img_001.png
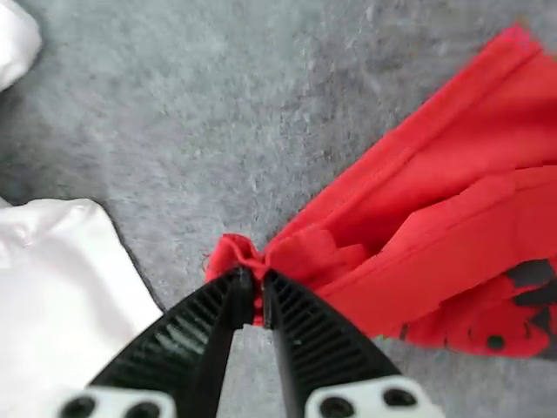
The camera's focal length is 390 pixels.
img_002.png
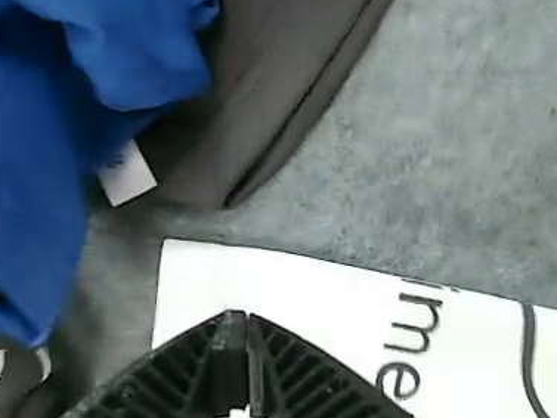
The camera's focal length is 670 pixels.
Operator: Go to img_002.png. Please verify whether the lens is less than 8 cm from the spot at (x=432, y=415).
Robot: No.
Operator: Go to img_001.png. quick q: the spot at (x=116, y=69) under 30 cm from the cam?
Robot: Yes.
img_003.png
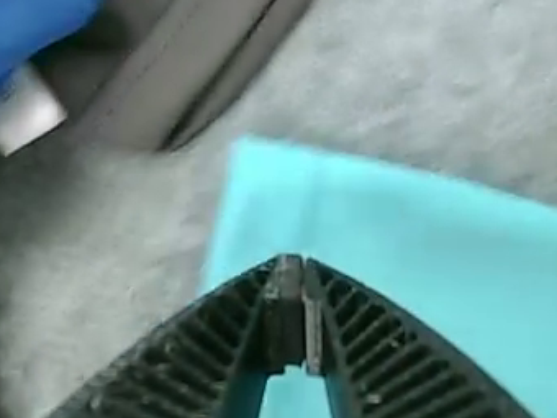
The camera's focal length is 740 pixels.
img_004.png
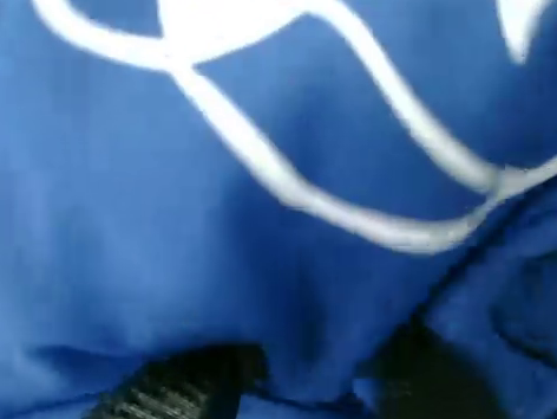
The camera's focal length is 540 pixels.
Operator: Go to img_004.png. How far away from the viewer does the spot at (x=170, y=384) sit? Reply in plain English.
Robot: Roughly 10.0 cm.
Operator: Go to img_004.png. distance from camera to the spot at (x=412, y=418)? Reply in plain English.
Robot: The depth is 8.9 cm.
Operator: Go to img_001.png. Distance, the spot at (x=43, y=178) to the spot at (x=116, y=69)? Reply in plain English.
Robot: It's about 7.0 cm.
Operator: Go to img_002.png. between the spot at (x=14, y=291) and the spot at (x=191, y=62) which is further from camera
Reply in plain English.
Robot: The spot at (x=191, y=62) is further.
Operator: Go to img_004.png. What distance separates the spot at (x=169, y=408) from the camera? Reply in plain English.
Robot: It's roughly 9.4 cm from the lens.
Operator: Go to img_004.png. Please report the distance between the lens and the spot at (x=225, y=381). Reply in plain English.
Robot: It's roughly 10.7 cm from the lens.
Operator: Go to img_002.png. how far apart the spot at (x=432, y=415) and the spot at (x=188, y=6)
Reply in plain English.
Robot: Roughly 13.5 cm.
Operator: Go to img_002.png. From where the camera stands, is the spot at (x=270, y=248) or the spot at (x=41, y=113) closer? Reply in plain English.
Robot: That's the spot at (x=41, y=113).
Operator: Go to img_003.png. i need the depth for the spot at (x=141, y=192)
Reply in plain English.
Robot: Somewhere near 16.7 cm.
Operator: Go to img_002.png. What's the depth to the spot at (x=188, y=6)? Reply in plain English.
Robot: The depth is 17.0 cm.
